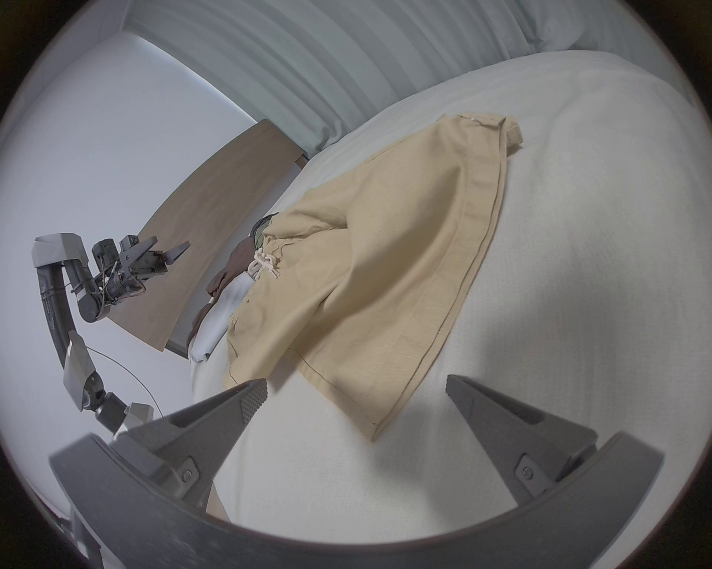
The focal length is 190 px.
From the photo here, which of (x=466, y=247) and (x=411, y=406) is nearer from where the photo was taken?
(x=411, y=406)

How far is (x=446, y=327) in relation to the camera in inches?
3.89

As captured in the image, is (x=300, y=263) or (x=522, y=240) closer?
(x=522, y=240)

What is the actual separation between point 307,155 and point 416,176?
1441 millimetres

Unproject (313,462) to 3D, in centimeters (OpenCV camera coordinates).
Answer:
(-2.9, 12.2, 10.2)

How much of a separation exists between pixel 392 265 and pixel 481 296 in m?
0.06

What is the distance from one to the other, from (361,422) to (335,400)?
2.7 cm

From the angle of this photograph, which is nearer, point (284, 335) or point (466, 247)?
point (466, 247)

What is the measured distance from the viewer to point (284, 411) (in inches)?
5.72

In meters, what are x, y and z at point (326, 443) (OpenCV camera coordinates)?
(-0.020, 0.105, 0.106)

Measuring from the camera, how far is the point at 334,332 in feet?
0.50

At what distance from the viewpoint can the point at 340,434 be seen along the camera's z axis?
0.343 ft

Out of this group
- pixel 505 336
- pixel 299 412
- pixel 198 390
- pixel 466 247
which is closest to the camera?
pixel 505 336

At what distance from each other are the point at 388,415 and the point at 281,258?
11.73 inches

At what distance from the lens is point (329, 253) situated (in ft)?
0.64

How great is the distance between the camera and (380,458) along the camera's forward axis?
8.2 cm

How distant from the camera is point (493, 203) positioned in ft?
0.35

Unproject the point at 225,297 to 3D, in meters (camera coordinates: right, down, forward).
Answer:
(-0.315, 0.027, 0.413)

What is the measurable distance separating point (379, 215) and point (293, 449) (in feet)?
0.60

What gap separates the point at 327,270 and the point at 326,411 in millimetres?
126

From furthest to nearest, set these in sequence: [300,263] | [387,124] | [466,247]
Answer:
[387,124] → [300,263] → [466,247]

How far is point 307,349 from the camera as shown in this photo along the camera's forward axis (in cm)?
16.2

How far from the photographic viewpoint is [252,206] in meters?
0.98
